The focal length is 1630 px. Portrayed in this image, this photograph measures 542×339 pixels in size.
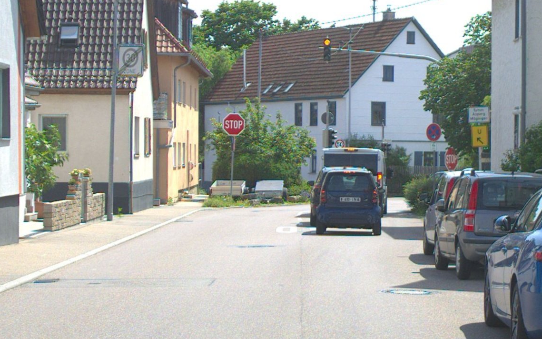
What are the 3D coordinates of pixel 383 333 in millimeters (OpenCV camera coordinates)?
(1069, 1542, 15434)

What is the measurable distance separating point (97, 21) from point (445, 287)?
32.8 m

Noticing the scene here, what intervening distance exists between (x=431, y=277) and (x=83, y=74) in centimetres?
2914

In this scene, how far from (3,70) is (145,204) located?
23.9m

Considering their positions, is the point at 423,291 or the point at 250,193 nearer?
the point at 423,291

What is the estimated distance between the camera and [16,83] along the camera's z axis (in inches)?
1159

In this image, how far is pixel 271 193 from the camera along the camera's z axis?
67673mm

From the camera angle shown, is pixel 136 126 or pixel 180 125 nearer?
pixel 136 126

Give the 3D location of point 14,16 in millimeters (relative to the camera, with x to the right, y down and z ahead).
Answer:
(-4476, -2636, 28409)

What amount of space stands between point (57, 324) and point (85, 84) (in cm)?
3509

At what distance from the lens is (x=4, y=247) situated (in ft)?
92.4

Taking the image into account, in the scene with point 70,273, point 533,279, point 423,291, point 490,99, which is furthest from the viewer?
point 490,99

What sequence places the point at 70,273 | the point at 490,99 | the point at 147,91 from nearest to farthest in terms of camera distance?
1. the point at 70,273
2. the point at 147,91
3. the point at 490,99

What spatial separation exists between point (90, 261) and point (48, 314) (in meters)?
9.50

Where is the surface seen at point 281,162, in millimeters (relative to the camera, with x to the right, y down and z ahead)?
(470, -294, 71572)

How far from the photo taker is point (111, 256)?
28.7 m

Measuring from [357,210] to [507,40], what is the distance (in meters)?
10.9

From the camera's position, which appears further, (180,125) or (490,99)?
(180,125)

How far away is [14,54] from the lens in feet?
93.8

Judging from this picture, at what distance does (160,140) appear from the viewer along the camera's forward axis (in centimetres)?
5604

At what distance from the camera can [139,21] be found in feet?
173

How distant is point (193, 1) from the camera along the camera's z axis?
71.3 m

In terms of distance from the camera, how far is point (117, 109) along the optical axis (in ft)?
168
